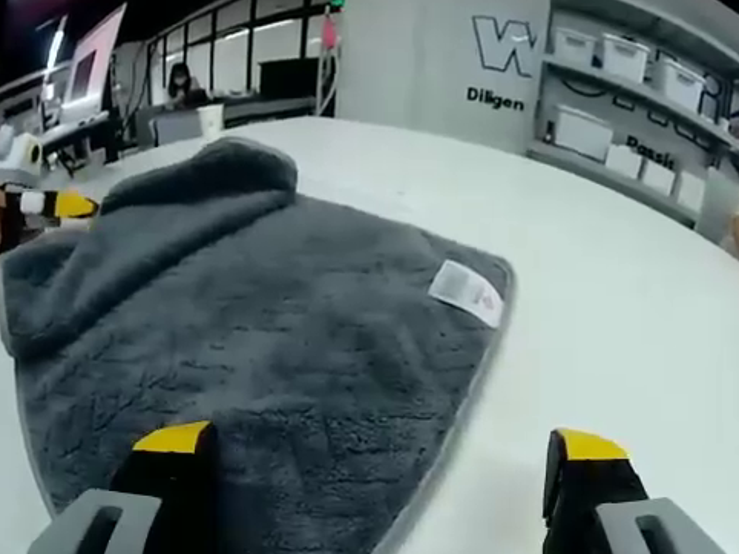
Q1. Please estimate the real-world length of the small white label, taking its longest visible dimension.
A1. I make the small white label about 5.0 centimeters.

Q2. What's the depth of the grey fleece towel in this frame?
A2. The camera is 18.7 centimeters from the grey fleece towel.

Q3. What's the camera's distance to the small white label?
A3. 21.3 centimeters, roughly.

